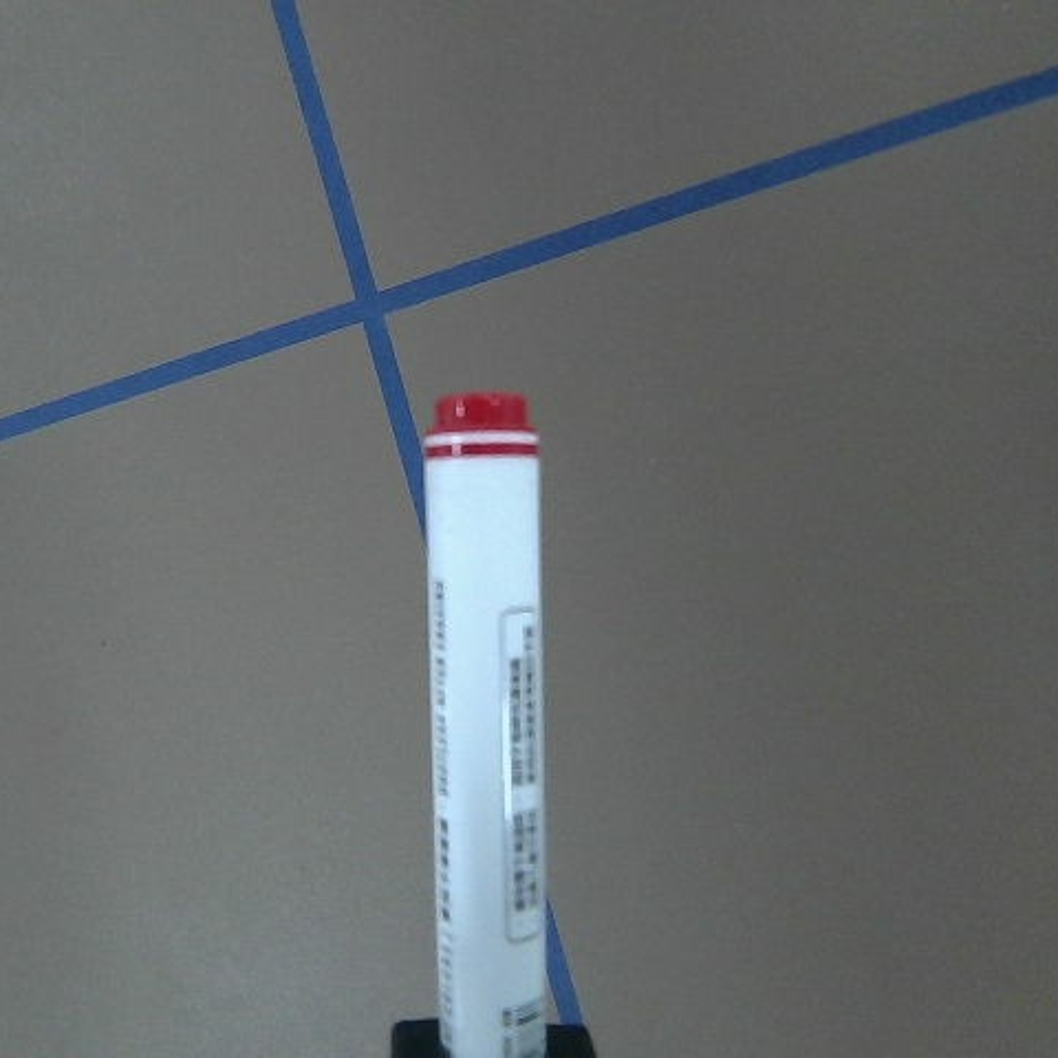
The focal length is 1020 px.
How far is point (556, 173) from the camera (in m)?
0.418
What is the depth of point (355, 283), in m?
0.442
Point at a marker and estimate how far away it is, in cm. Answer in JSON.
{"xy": [483, 446], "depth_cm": 12.2}
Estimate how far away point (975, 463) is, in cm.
40.0
